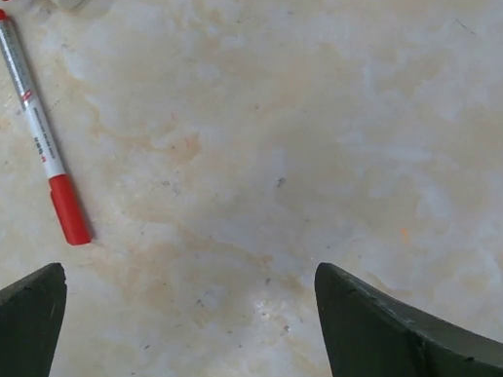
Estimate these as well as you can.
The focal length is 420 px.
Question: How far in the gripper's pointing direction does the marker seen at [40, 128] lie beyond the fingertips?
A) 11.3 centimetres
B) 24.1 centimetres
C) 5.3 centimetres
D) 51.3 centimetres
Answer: A)

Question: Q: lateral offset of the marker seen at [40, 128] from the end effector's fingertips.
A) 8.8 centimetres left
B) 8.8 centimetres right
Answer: A)

